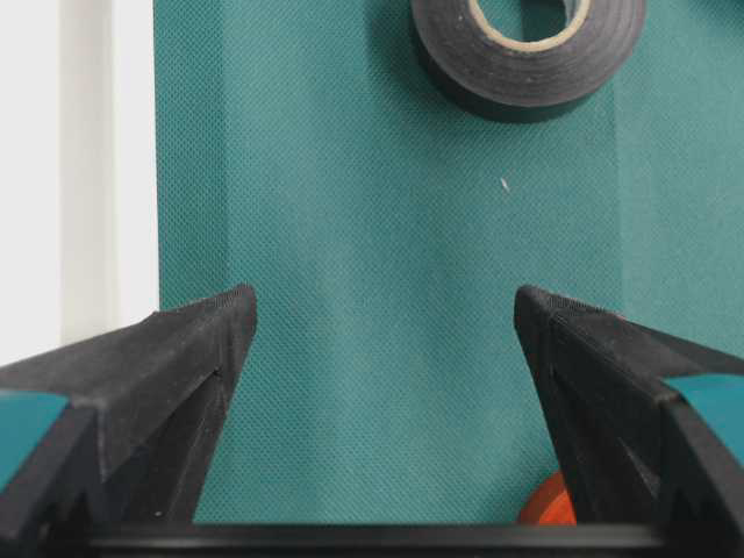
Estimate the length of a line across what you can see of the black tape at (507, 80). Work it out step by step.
True size ≈ 6.0 cm
Edge pixels: (422, 61), (624, 61)
Size in the image = 624 - 422 = 202 px
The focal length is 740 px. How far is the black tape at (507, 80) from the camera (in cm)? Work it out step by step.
Depth = focal length * true size / size in the image = 740 * 6.0 / 202 = 22.0 cm
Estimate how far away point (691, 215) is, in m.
0.233
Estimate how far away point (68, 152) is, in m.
0.232
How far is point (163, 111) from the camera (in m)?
0.235
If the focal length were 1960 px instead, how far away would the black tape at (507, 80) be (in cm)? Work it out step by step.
Depth = focal length * true size / size in the image = 1960 * 6.0 / 202 = 58.2 cm
